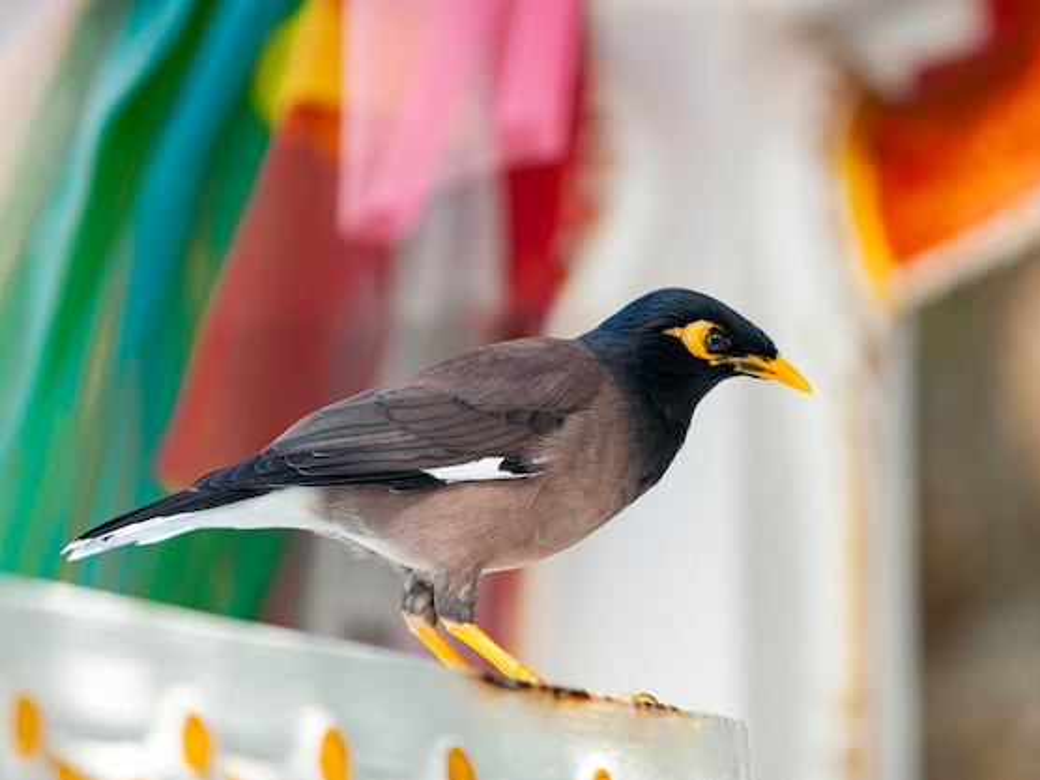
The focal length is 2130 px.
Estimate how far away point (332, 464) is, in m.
0.615
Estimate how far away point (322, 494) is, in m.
0.621
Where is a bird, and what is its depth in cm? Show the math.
Position in the image: (483, 457)
Edge pixels: (68, 558), (780, 356)
Size in pixels = √((780 − 68)² + (558 − 356)²) = 740 px
Actual size ≈ 22.5 cm
Depth = focal length × actual size / size in pixels = 2130 × 22.5 / 740 = 64.8 cm
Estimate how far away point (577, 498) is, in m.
0.651
